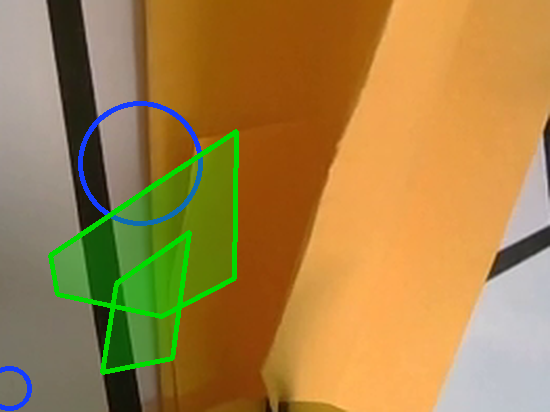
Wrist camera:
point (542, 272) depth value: 16 cm
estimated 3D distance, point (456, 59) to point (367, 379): 5 cm
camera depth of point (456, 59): 13 cm
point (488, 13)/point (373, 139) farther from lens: point (488, 13)
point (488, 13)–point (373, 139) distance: 4 cm
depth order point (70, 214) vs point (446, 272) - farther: point (446, 272)
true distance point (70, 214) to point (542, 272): 10 cm
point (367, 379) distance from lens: 12 cm
